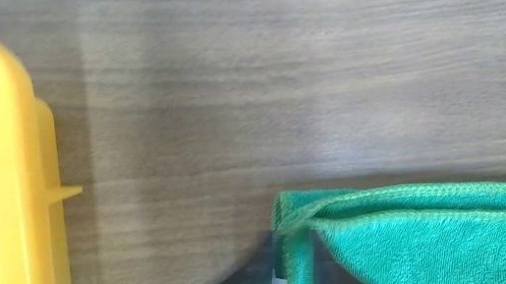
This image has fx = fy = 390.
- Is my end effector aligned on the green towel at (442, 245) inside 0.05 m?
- no
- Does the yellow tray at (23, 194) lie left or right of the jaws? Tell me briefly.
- From what I can see, left.
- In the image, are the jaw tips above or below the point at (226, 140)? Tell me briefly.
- The jaw tips appear below the point at (226, 140) in the image.
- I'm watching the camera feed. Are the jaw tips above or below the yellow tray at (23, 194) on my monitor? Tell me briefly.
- The jaw tips appear below the yellow tray at (23, 194) in the image.
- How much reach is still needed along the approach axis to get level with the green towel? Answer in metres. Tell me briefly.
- Still 0.015 m.
